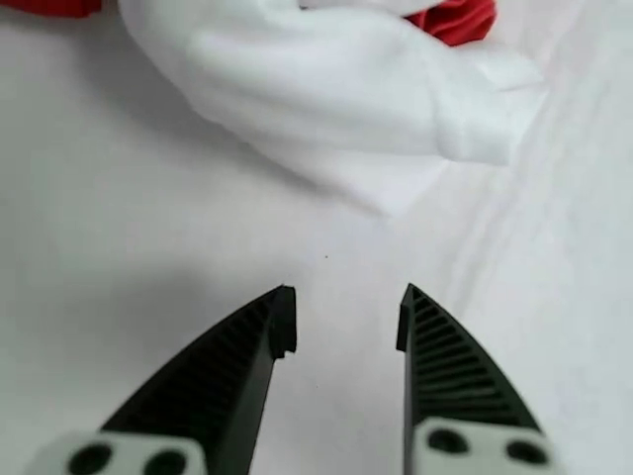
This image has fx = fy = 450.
The estimated depth of the white shirt seen at (x=326, y=89) from the camera is 10cm.
The estimated depth of the point at (x=222, y=411) from the camera is 9cm.
Looking at the point at (x=537, y=35) and the point at (x=616, y=350), what sits nearer the lens is the point at (x=537, y=35).
The camera sees the point at (x=68, y=200) at a depth of 16cm.
The point at (x=335, y=204) sits 15cm from the camera.
A straight line from the point at (x=222, y=411) to the white shirt seen at (x=326, y=89) would be 7cm long.
The z-distance from the camera to the point at (x=127, y=115) is 15cm.
